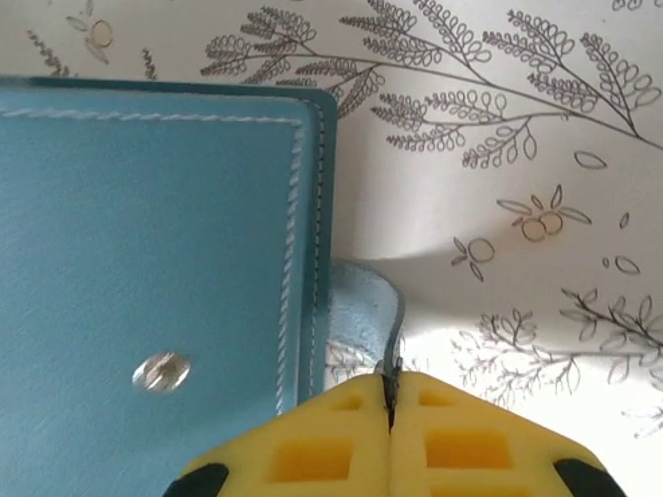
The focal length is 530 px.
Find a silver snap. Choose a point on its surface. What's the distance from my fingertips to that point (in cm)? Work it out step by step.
Where the fingertips would meet: pixel (389, 401), depth: about 9.3 cm
Silver snap: pixel (161, 371), depth: about 10.5 cm
Forward = object depth - fingertip depth = 10.5 - 9.3 = 1.2 cm
Right of the fingertips: about -4.6 cm
Down from the fingertips: about -0.1 cm
Distance = sqrt(forward^2 + right^2 + down^2) = sqrt(1.2^2 + (-4.6)^2 + (-0.1)^2) = 4.8 cm
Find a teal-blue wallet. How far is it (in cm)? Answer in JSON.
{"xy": [110, 282], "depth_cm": 9.5}
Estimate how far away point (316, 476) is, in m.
0.072
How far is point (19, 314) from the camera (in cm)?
9.1
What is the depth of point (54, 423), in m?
0.101
